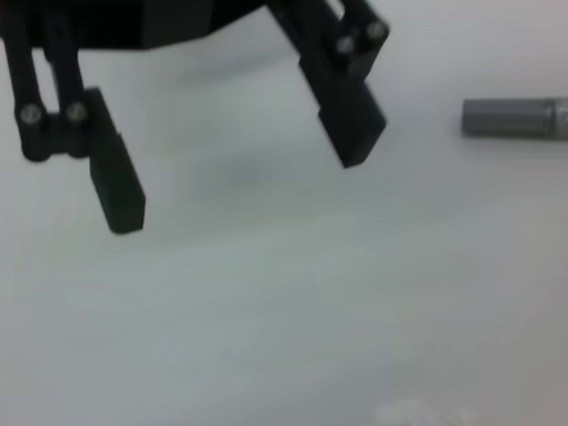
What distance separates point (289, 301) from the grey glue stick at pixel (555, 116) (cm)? 11.8 cm
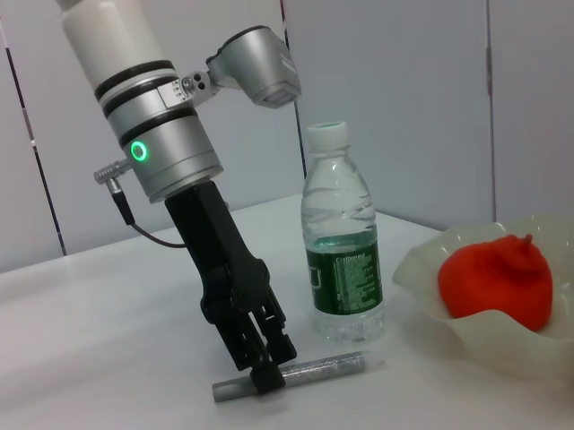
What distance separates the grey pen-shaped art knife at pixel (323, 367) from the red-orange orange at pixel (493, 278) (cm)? 14.5 cm
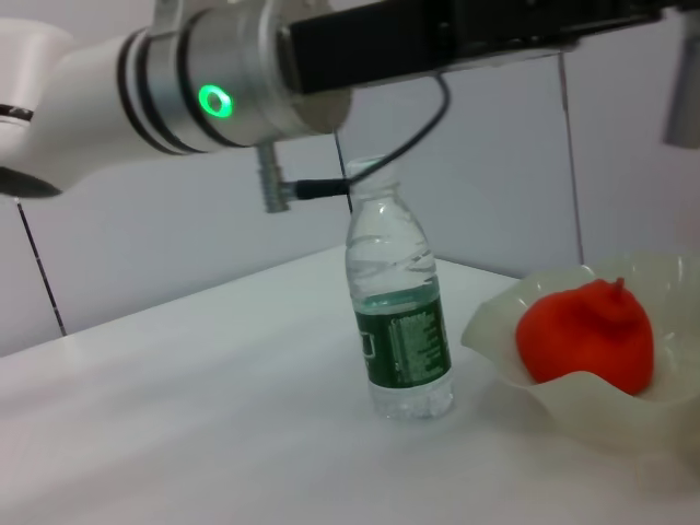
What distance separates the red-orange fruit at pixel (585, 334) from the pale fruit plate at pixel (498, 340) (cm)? 5.9 cm
